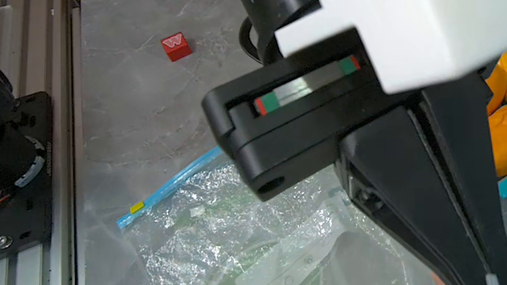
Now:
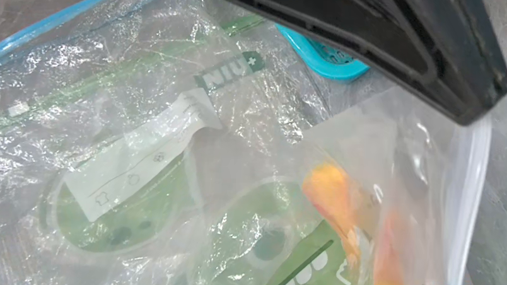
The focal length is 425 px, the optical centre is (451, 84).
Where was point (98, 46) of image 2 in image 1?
hidden
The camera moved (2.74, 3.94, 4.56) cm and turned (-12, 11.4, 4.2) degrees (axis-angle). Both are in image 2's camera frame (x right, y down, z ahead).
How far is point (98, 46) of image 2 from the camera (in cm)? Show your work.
Same point in image 1: hidden, so can't triangulate
Depth by eye ≈ 43.7 cm
